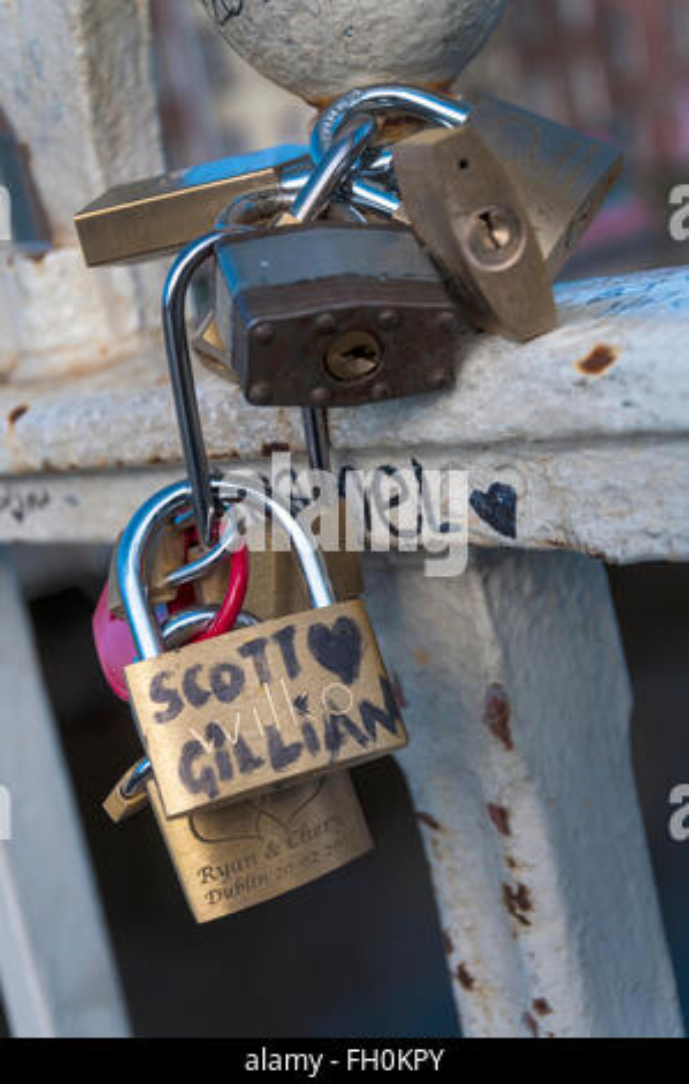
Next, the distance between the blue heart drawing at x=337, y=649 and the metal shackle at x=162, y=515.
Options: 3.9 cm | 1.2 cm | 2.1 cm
3.9 cm
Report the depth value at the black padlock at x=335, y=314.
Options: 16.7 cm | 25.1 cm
25.1 cm
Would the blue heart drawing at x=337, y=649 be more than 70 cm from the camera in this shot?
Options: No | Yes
No
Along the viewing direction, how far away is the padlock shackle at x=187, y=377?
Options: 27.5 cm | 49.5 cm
27.5 cm
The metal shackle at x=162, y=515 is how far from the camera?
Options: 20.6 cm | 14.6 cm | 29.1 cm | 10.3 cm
29.1 cm
